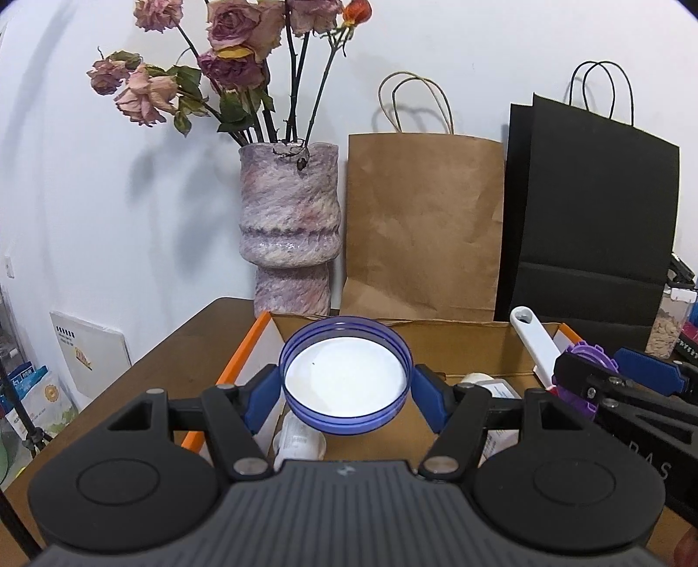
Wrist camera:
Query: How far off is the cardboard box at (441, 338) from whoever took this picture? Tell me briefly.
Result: The depth of the cardboard box at (441, 338) is 12.8 in.
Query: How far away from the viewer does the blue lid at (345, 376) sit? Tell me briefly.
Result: The range from the camera to the blue lid at (345, 376) is 6.1 in.
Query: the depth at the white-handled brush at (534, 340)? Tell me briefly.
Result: Along the camera's viewing axis, the white-handled brush at (534, 340) is 10.8 in out.
